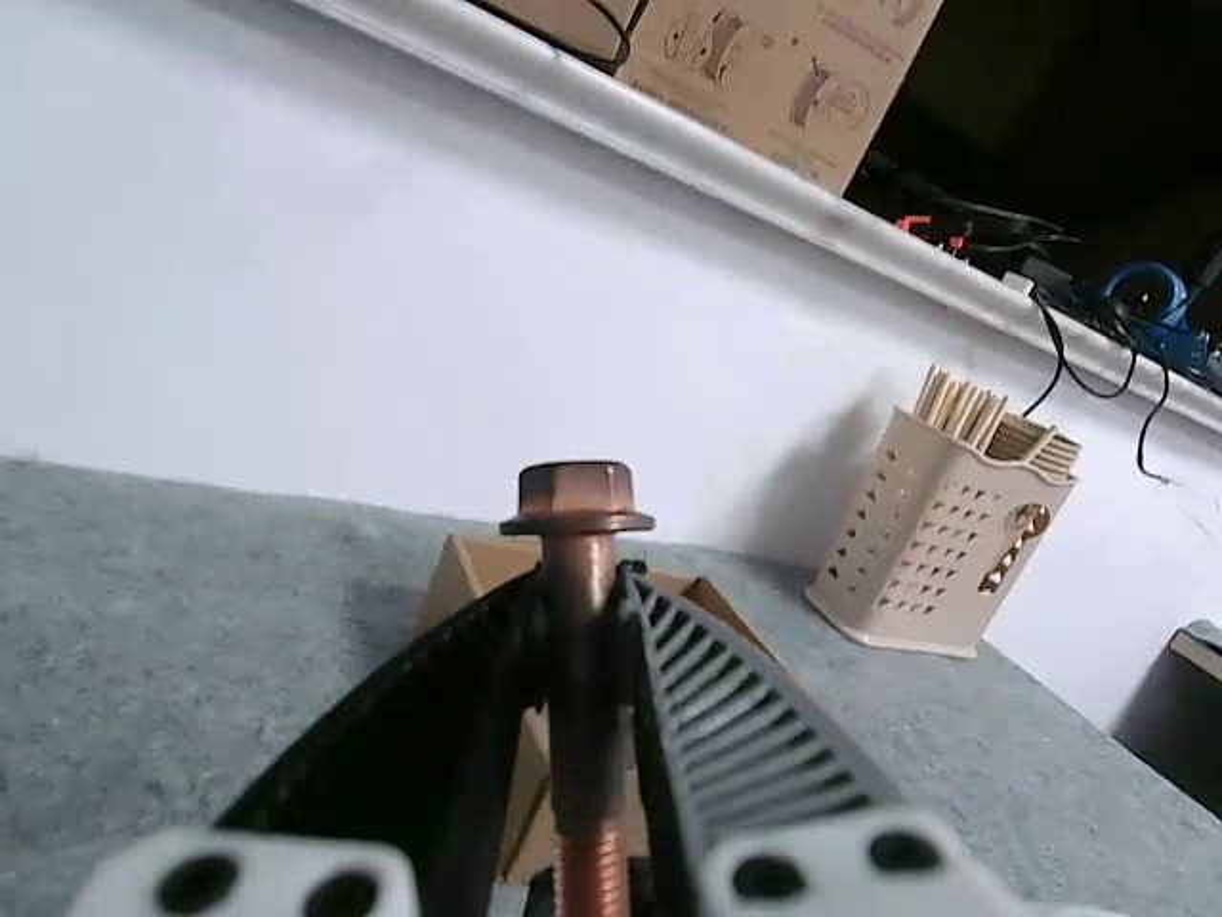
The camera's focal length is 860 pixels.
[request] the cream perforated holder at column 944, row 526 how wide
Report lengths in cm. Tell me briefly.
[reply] Roughly 13.3 cm.
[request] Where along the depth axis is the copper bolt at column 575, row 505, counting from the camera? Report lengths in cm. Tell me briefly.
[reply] Around 11.5 cm.
